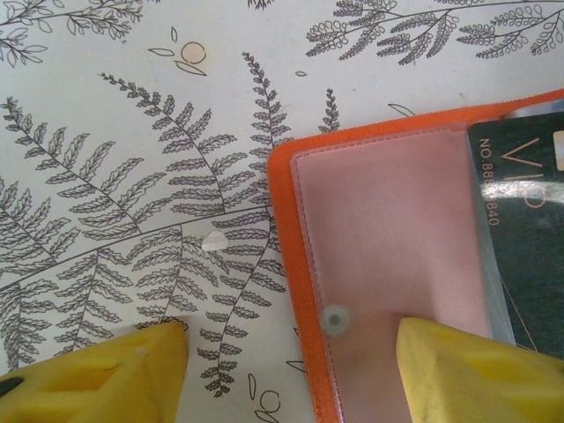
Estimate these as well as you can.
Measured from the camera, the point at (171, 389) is 8.4 cm away.
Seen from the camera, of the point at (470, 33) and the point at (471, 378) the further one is the point at (470, 33).
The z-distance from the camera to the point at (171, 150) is 10.2 cm.
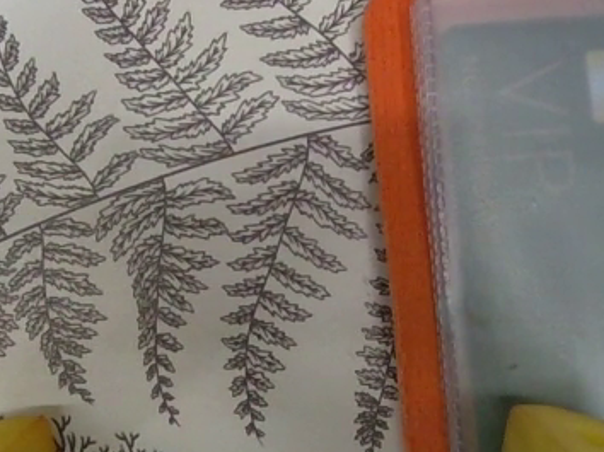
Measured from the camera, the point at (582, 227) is 10.2 cm away.
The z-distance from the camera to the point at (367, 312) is 10.2 cm.
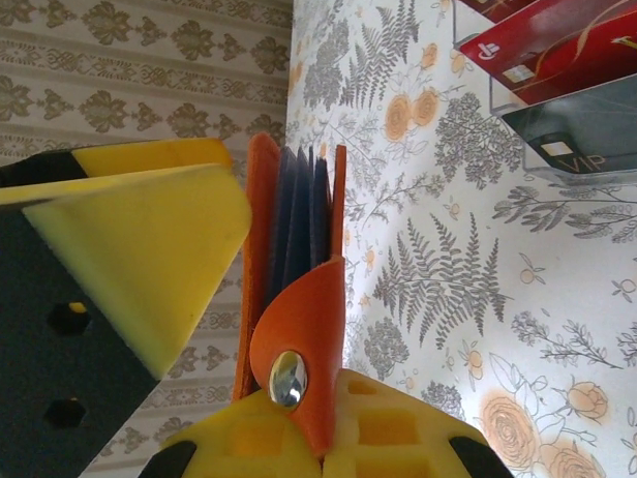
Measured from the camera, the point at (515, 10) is 16.2 cm away.
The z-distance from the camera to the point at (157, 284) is 6.8 cm.
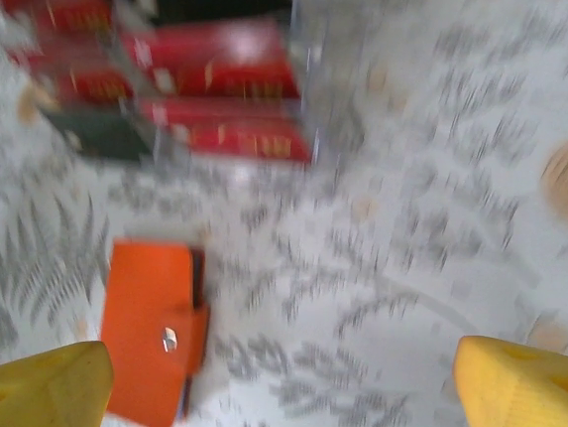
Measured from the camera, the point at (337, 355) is 18.8 cm away.
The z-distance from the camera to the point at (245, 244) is 22.0 cm.
